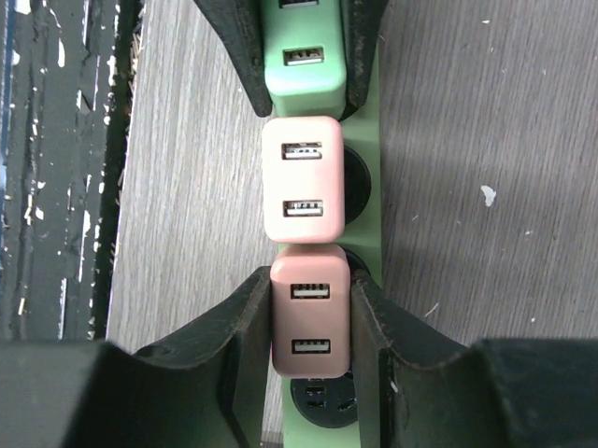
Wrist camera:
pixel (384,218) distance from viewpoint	8.1 inches
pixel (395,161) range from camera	7.9 inches
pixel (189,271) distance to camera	8.8 inches
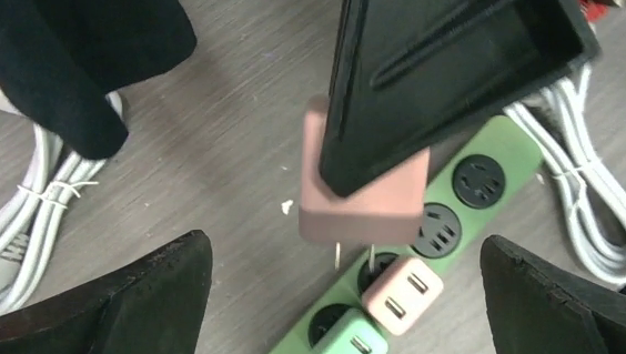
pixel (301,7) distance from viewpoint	14.3 inches
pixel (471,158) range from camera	12.2 inches
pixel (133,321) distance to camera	3.9 inches
